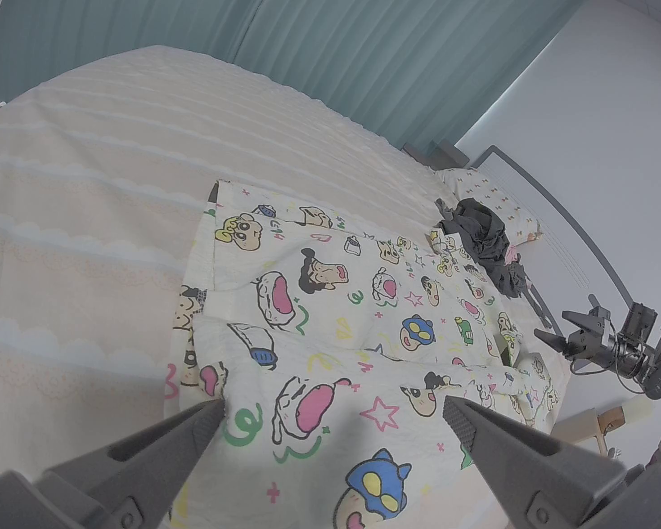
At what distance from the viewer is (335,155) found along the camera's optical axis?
0.498m

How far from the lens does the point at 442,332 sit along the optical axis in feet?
0.854

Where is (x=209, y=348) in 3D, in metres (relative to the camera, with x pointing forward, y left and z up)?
(0.112, 0.066, -0.044)

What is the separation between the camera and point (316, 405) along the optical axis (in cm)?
11.5

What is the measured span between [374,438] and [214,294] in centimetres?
13.7

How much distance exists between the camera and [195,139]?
0.875 ft

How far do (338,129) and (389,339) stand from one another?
2.353 feet

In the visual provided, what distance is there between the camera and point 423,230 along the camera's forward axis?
19.13 inches

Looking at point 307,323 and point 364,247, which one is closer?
point 307,323

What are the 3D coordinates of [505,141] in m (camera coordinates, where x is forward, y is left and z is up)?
(1.344, -1.252, 0.920)

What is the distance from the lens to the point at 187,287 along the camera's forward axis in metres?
0.140

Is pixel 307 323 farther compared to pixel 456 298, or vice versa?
pixel 456 298

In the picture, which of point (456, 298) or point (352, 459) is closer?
point (352, 459)

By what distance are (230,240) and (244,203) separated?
54mm

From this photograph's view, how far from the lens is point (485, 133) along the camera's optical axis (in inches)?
58.62

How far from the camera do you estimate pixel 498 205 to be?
3.950ft

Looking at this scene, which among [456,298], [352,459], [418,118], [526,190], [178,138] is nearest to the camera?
[352,459]

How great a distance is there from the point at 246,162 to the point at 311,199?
10.0 centimetres

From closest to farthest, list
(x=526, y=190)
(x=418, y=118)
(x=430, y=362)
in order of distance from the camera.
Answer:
(x=430, y=362), (x=526, y=190), (x=418, y=118)

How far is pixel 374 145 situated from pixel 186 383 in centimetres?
97.8

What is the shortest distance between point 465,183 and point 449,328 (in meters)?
1.308

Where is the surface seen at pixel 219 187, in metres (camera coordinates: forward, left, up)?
(0.219, 0.112, 0.080)

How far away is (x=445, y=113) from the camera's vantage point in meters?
1.480
